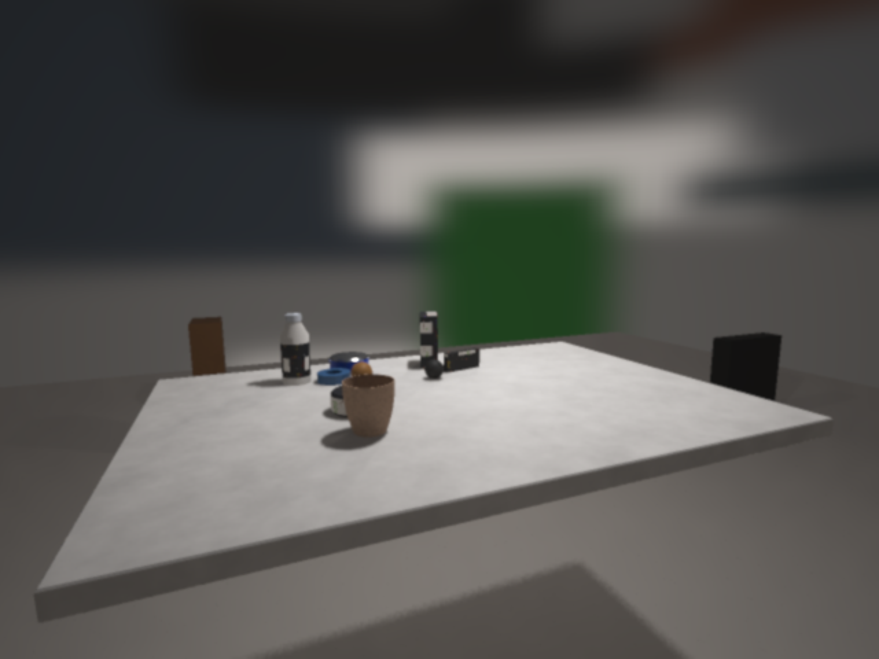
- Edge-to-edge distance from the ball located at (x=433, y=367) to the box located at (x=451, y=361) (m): 0.032
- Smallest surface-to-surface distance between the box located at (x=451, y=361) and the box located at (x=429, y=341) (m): 0.022
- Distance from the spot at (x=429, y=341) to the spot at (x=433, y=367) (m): 0.098
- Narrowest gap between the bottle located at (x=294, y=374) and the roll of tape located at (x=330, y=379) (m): 0.013
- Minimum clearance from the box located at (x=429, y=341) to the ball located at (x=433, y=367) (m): 0.053
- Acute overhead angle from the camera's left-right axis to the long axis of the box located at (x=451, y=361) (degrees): 36
